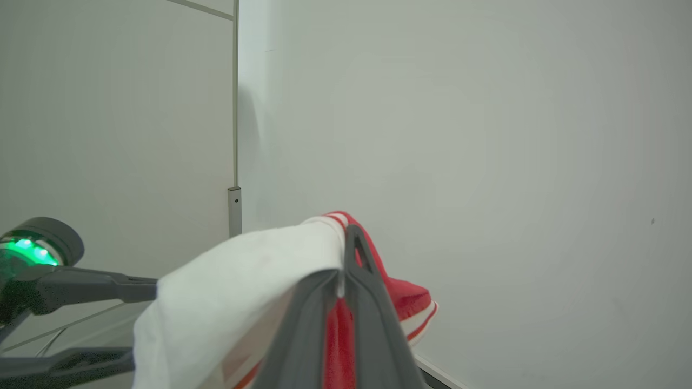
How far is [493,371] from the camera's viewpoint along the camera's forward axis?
2.036 feet

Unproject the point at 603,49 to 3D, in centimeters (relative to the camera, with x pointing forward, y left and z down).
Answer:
(38.5, -40.7, -26.0)

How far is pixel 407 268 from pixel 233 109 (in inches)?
26.44

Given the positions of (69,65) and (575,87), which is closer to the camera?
(69,65)

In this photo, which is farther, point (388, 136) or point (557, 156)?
point (388, 136)

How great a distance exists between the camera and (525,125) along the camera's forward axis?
48.3 centimetres

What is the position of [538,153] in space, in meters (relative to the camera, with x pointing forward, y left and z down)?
(0.478, -0.359, -0.116)

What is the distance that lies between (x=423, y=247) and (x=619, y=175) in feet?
1.318

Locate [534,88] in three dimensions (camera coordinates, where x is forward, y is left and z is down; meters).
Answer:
(0.460, -0.343, -0.228)

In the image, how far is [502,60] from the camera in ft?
1.593

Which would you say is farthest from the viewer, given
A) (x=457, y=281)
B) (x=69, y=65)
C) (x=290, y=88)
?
(x=290, y=88)

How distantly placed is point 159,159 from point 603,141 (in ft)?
2.717

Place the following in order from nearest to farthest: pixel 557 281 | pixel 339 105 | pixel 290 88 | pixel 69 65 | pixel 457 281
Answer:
pixel 69 65
pixel 557 281
pixel 457 281
pixel 339 105
pixel 290 88

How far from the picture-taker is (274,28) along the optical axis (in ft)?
2.778

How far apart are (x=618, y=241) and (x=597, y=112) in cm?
21.9

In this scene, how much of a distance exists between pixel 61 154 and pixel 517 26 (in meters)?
0.789

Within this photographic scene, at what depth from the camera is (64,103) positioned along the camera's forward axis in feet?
1.210

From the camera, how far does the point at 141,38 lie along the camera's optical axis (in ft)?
1.452

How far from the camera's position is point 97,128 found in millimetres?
429

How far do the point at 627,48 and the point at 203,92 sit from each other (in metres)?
0.832

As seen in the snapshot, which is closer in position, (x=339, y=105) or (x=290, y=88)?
(x=339, y=105)

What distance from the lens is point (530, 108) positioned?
1.547 ft

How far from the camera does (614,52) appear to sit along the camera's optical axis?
14.79 inches
